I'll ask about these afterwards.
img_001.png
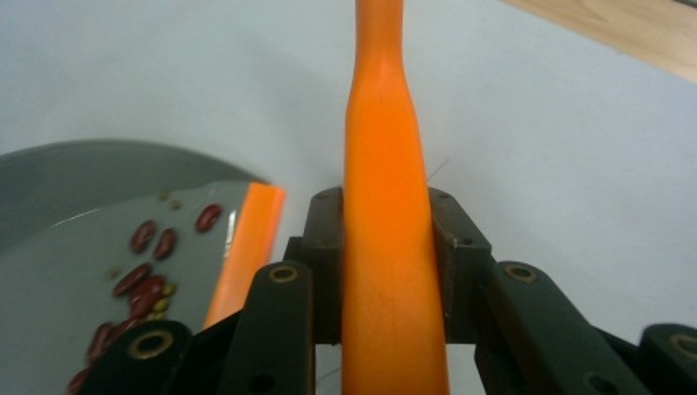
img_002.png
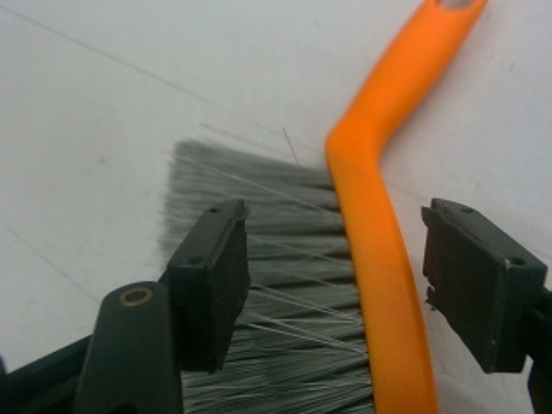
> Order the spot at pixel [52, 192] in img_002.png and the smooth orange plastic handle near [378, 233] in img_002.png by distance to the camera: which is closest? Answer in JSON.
{"result": "smooth orange plastic handle near [378, 233] in img_002.png"}
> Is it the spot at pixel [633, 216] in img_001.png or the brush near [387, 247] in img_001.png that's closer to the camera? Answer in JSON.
{"result": "brush near [387, 247] in img_001.png"}
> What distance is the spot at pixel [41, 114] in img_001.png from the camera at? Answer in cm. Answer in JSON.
{"result_cm": 20.7}
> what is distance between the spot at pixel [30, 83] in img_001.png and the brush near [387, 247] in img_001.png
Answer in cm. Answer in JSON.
{"result_cm": 26.0}
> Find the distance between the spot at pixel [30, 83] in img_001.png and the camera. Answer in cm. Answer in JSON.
{"result_cm": 22.0}
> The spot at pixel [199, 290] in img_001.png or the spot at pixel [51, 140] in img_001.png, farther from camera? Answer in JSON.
{"result": "spot at pixel [51, 140] in img_001.png"}
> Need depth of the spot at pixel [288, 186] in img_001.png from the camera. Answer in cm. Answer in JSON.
{"result_cm": 17.4}
